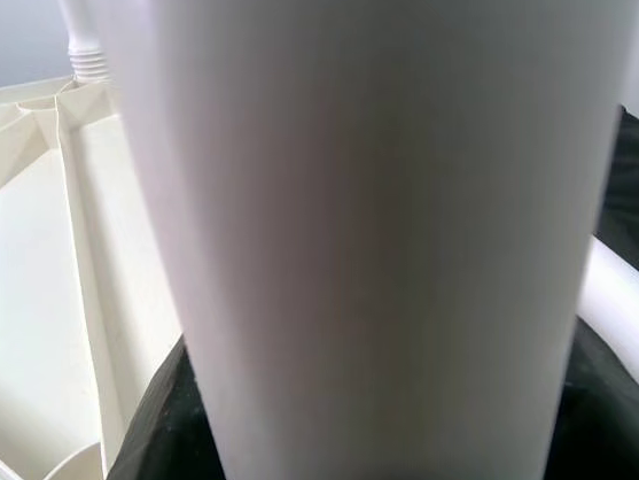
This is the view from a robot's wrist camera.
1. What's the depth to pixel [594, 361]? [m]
approximately 0.065 m
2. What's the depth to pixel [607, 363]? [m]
approximately 0.066 m
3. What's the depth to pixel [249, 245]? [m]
approximately 0.049 m
